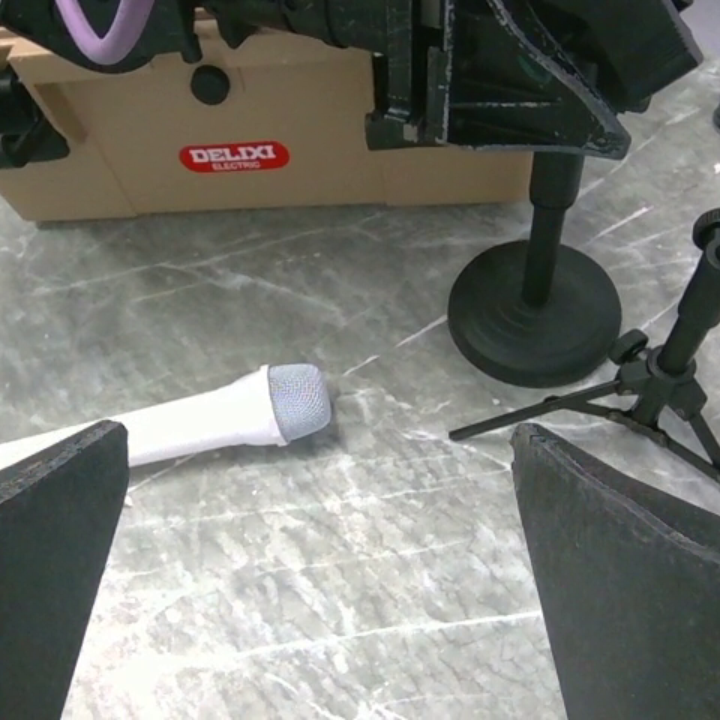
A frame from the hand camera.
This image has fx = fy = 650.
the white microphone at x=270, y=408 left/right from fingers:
left: 3.5 cm
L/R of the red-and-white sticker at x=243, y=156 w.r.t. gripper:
left
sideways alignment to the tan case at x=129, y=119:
left: 13.6 cm
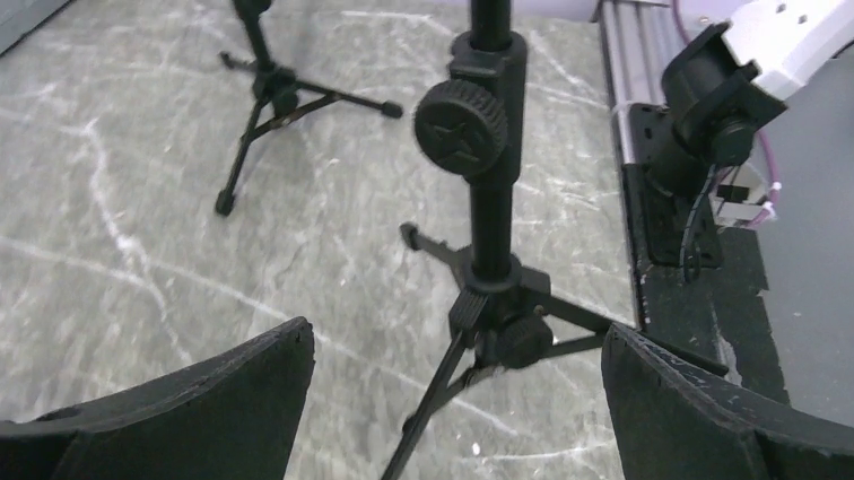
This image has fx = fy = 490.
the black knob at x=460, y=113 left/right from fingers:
right: 0.2 cm
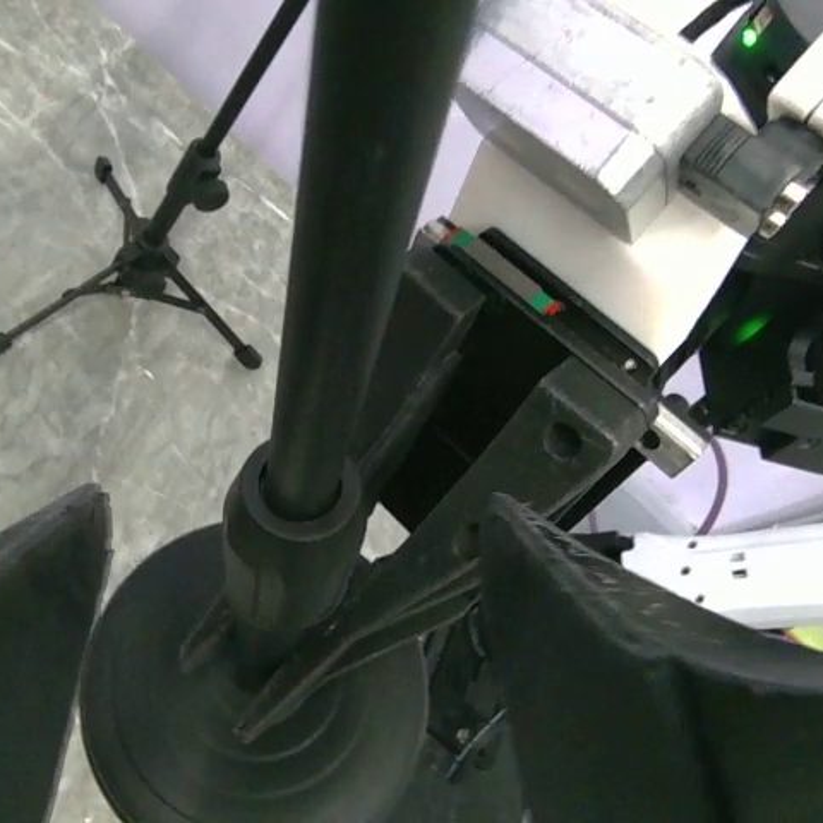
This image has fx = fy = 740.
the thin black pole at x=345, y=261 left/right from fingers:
right: 0.9 cm
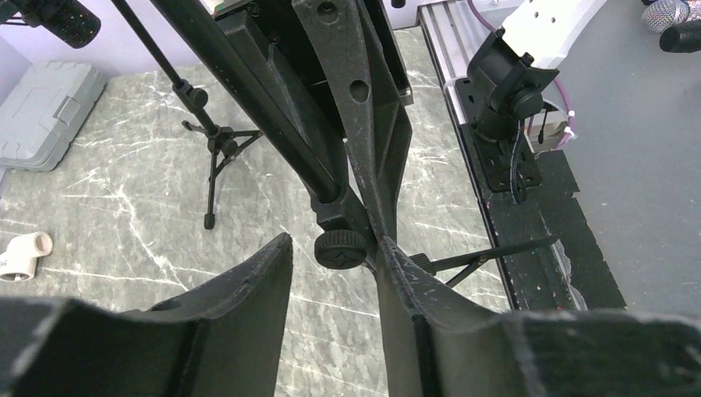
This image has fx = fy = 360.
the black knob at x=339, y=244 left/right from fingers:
right: 0.2 cm
